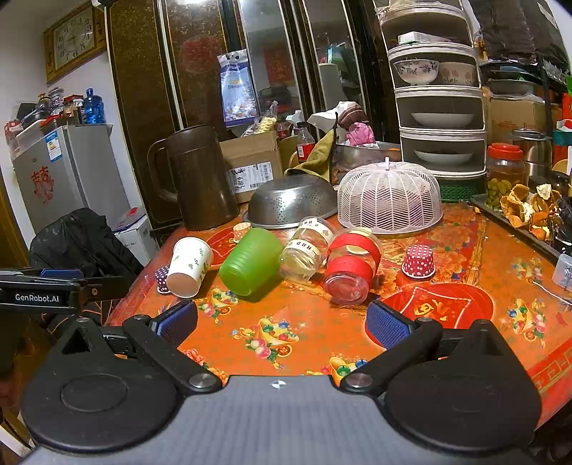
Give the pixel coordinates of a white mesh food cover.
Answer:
[390,197]

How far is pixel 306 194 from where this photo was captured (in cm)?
59.0

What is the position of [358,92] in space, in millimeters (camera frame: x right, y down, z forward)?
(377, -728, 1134)

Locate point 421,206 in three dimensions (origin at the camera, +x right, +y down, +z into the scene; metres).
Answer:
(0.246, -0.060, 0.423)

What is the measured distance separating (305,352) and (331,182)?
1.943ft

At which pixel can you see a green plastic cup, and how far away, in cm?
(251, 261), 35.8 cm

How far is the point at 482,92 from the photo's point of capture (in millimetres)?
410

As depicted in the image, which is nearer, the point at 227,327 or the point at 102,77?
the point at 227,327

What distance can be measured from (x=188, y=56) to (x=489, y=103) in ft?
4.353

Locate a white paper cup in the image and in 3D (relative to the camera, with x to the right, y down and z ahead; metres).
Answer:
[188,267], at (-0.139, 0.040, 0.376)

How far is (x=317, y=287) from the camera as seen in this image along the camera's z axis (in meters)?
0.365

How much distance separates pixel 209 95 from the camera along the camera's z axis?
1087mm

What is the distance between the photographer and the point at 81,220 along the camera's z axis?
0.963 m

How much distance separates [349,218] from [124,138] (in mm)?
1220

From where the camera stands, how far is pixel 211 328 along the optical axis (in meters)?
0.328

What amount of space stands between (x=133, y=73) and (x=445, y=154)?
53.95 inches

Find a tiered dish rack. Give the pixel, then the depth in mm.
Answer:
(440, 89), 425 mm

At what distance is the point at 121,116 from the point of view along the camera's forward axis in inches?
42.06

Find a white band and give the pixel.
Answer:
(307, 249)

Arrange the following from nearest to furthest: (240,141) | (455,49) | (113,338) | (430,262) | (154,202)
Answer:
1. (113,338)
2. (430,262)
3. (455,49)
4. (240,141)
5. (154,202)

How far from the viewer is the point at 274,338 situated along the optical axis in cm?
29.3
